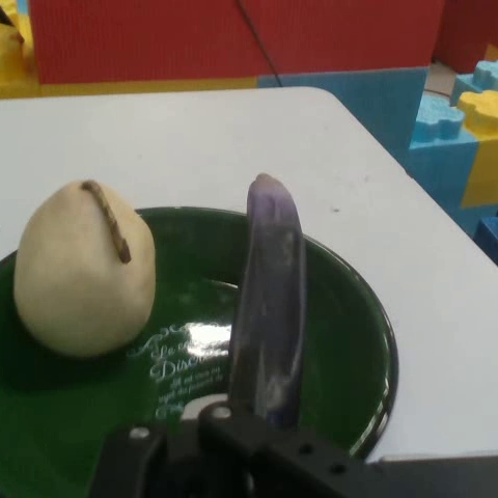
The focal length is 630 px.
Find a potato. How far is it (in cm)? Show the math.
Location: (85, 271)
Endpoints: (79, 357), (91, 181)
Size in pixels = sqrt((91 - 79)^2 + (357 - 181)^2) = 176 px
Real size: about 9.0 cm
Distance from the camera = focal length * real size / size in pixels = 630 * 9.0 / 176 = 32.2 cm
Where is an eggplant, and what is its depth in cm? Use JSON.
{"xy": [273, 301], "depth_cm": 31.5}
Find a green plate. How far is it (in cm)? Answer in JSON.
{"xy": [365, 321], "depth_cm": 34.4}
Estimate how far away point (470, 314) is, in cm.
40.2
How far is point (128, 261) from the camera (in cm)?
29.6
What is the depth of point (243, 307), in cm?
31.3
